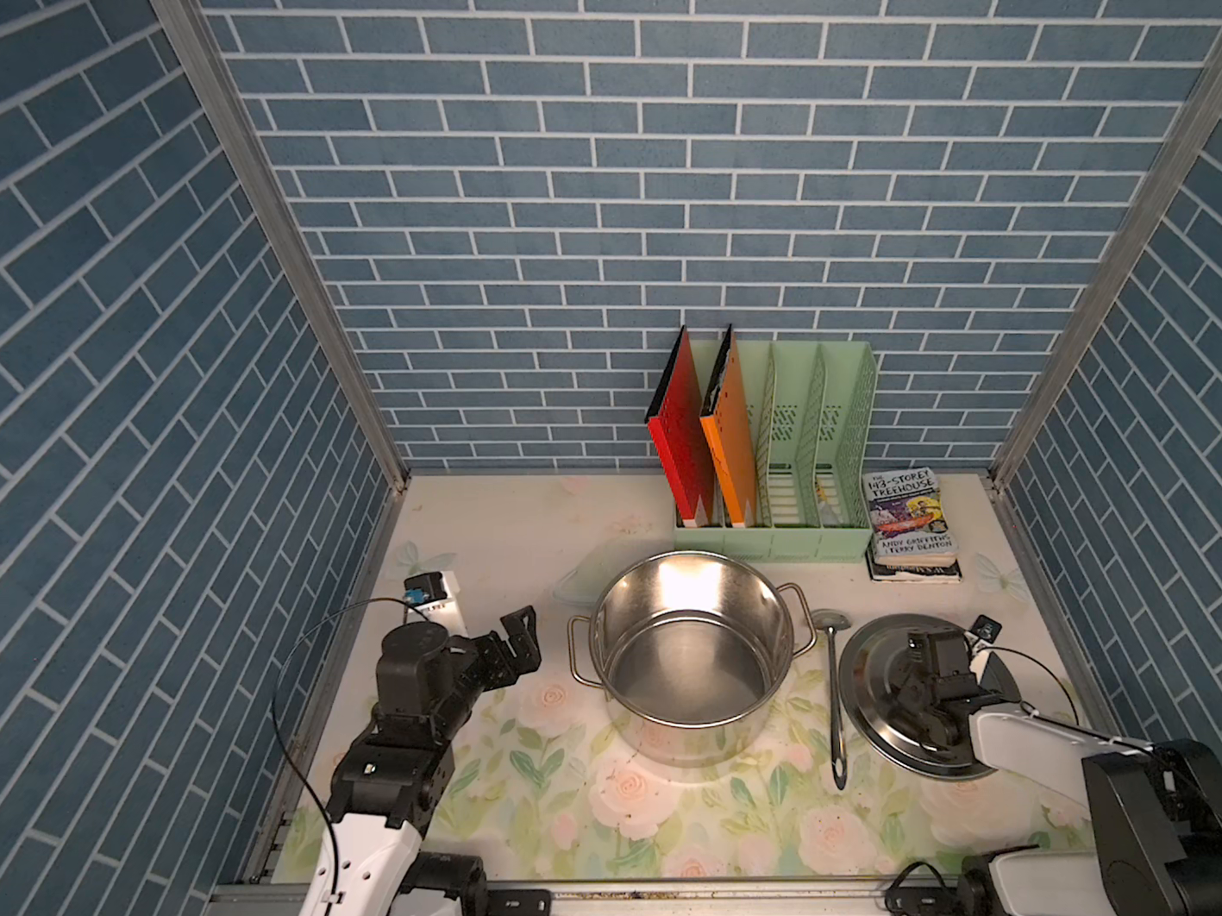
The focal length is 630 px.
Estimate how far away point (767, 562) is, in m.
1.084
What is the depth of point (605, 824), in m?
0.828
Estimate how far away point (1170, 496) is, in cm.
85.4
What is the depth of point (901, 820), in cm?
83.2
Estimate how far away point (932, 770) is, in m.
0.871
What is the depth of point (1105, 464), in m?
0.984
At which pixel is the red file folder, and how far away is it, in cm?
(674, 417), 90.2 cm
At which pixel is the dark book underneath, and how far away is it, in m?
(951, 569), 1.068 m
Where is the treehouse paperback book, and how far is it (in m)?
(910, 529), 1.086 m
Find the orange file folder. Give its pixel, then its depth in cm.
(723, 413), 90.5 cm
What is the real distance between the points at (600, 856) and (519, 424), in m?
0.742
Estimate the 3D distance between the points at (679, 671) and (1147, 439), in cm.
74.8
